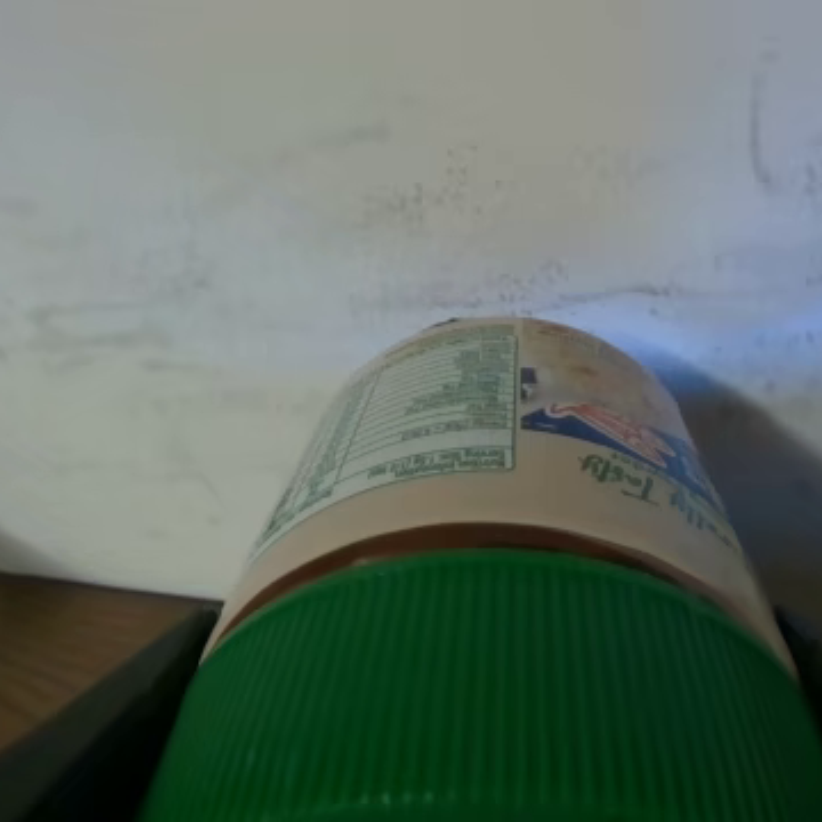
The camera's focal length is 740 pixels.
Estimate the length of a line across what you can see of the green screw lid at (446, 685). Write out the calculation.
Real size ≈ 5.9 cm
Opposite edges: (190, 685), (798, 685)
Size in the image = 798 - 190 = 608 px
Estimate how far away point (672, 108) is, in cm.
11.8
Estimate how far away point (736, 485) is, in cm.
17.4
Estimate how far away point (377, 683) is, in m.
0.057
